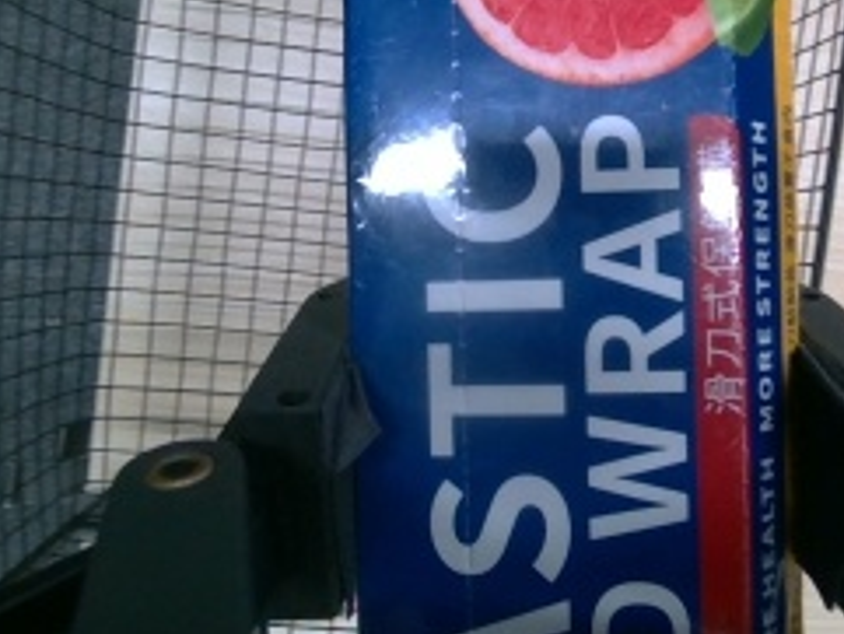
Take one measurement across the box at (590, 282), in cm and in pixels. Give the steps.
Actual span ≈ 4.5 cm
Opposite edges: (353, 286), (780, 280)
Span in pixels = sqrt((780 - 353)^2 + (286 - 280)^2) = 427 px
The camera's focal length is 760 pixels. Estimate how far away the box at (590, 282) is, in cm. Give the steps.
Depth = focal length * actual span / span in pixels = 760 * 4.5 / 427 = 8.0 cm
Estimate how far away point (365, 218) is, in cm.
8.2
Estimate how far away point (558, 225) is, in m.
0.081
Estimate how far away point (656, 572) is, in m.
0.080
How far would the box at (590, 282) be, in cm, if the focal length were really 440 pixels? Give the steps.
Depth = focal length * actual span / span in pixels = 440 * 4.5 / 427 = 4.6 cm
